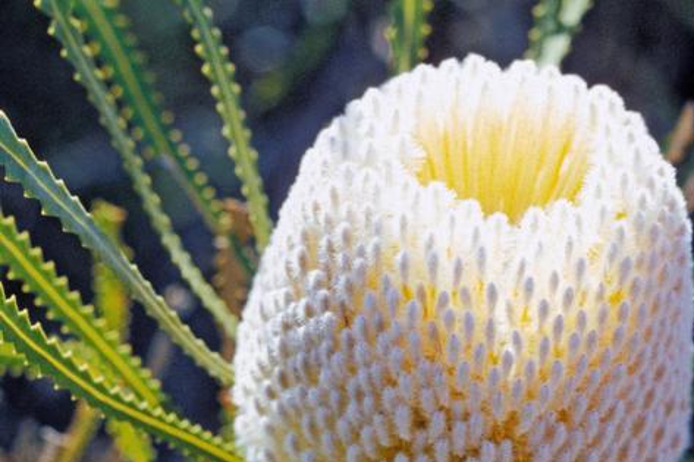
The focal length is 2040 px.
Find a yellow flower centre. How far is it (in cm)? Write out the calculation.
Location: (505, 154)
Edges: (420, 148), (589, 160)
Span in the image = √((589 - 420)² + (160 - 148)²) = 169 px
Physical span ≈ 3.0 cm
Distance = focal length × physical span / span in the image = 2040 × 3.0 / 169 = 36.2 cm
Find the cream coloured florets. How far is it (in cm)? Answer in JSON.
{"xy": [473, 329], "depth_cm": 34.4}
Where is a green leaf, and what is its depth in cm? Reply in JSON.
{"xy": [104, 104], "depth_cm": 38.3}
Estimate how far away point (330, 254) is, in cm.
35.2
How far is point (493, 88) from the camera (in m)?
0.37
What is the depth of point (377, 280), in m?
0.35
